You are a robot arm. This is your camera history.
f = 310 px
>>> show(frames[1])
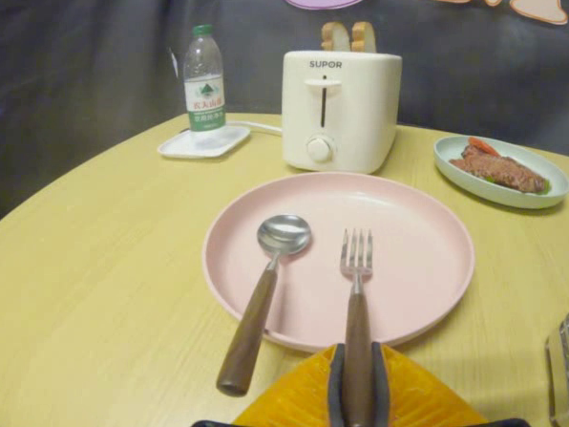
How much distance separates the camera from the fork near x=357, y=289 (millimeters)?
189
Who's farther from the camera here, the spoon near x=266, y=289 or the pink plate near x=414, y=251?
pink plate
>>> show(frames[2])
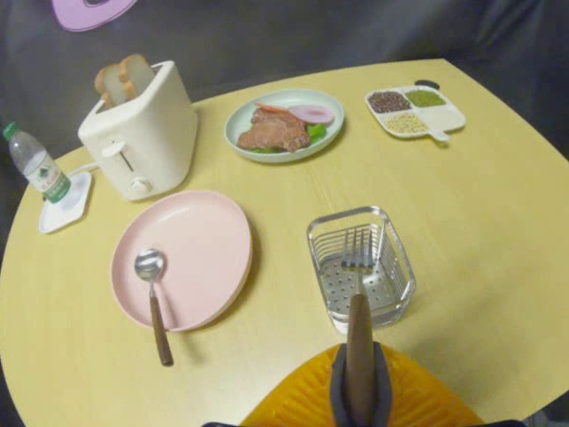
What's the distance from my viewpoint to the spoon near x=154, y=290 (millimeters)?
357
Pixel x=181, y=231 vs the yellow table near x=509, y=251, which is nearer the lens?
yellow table near x=509, y=251
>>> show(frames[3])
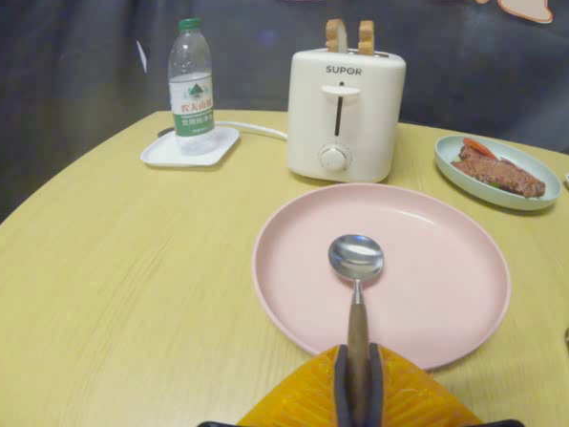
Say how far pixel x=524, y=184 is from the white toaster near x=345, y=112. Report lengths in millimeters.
240
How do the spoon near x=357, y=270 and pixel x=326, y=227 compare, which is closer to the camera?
spoon near x=357, y=270
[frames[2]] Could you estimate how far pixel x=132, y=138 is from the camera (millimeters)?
381
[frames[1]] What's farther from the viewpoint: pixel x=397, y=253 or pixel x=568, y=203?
pixel x=568, y=203
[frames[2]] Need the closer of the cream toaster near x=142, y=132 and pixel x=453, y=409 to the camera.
pixel x=453, y=409
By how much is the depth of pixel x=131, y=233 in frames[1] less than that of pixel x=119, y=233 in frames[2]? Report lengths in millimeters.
147
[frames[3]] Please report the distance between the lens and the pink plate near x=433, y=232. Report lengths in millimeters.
279
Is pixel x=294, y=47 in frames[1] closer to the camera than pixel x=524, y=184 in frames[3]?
no
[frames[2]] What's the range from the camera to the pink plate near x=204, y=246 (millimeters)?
399
